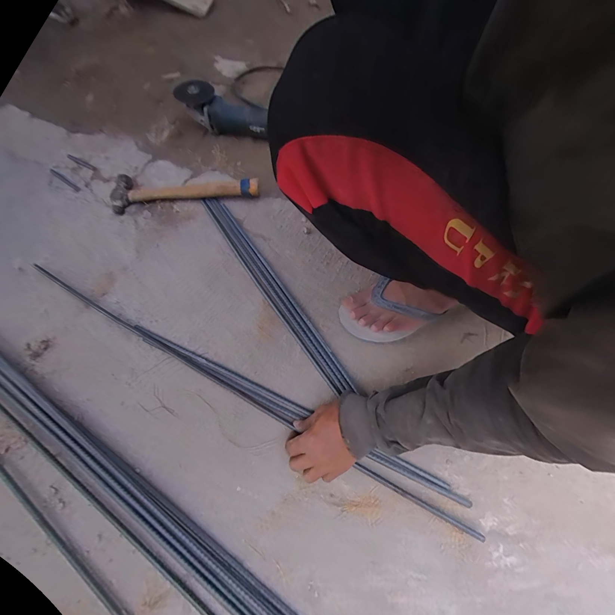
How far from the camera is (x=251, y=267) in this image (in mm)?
597

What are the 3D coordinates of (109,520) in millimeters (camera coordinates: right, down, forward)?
(-299, 322, 437)

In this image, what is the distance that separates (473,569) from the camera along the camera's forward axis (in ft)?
1.32

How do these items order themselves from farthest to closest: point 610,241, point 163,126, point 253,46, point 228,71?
point 253,46, point 228,71, point 163,126, point 610,241

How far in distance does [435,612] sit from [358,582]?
105mm

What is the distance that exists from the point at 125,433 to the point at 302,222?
52.2 centimetres

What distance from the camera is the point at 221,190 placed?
2.249 feet

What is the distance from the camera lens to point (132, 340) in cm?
55.4

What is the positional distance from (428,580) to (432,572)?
0.01 meters

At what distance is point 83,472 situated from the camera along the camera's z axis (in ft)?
1.53

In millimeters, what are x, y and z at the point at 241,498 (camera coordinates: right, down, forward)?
(-101, 295, 447)

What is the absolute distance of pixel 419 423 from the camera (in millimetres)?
340

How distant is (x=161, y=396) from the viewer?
0.51 metres

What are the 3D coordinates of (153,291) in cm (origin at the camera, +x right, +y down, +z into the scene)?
(-31.7, -3.3, 59.3)

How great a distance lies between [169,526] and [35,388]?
1.132ft

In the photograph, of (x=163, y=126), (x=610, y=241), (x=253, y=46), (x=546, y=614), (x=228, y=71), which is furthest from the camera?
(x=253, y=46)

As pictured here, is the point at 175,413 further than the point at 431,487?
Yes

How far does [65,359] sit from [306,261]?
0.50 meters

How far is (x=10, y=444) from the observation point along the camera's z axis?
0.49m

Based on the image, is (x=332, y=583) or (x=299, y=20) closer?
(x=332, y=583)

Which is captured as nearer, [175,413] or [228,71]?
[175,413]

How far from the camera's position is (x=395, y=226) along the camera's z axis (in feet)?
0.73

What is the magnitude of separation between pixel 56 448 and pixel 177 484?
0.22 m
